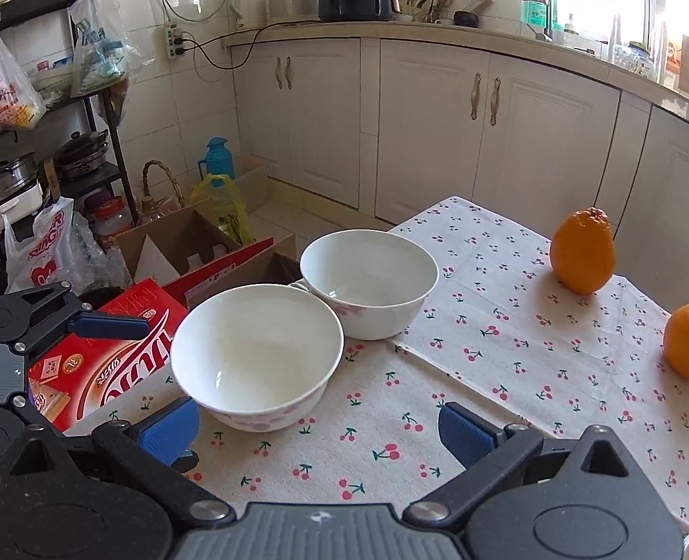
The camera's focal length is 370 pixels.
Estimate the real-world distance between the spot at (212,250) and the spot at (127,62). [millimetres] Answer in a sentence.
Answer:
distance from the spot at (212,250) to the spot at (127,62) is roughly 661 millimetres
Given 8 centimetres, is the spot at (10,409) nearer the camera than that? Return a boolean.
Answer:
false
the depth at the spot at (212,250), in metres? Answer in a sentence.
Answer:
The spot at (212,250) lies at roughly 1.065 metres from the camera.
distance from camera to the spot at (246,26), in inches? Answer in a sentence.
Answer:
From the viewpoint of this photo, the spot at (246,26) is 53.9 inches away.
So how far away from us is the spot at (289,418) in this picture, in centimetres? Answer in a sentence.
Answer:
In this image, the depth of the spot at (289,418) is roughly 21.0 centimetres.
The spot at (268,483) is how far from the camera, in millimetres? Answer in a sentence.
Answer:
Measured from the camera, the spot at (268,483) is 202 millimetres away.
